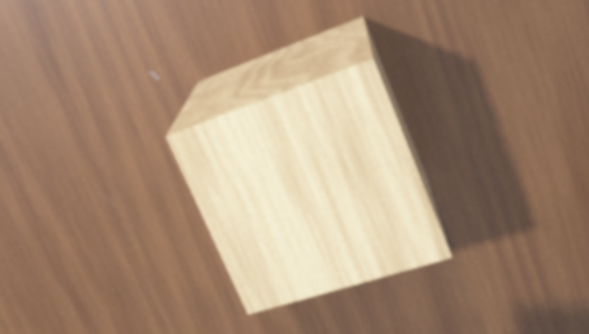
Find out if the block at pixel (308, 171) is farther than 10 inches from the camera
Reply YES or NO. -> NO.
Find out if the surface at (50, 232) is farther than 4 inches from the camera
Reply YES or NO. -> YES.
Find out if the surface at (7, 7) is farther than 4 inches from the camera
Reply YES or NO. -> YES.
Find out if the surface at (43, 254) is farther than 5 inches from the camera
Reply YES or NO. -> YES.
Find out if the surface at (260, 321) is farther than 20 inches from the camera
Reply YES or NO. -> NO.
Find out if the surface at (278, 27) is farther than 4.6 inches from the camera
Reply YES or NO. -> YES.
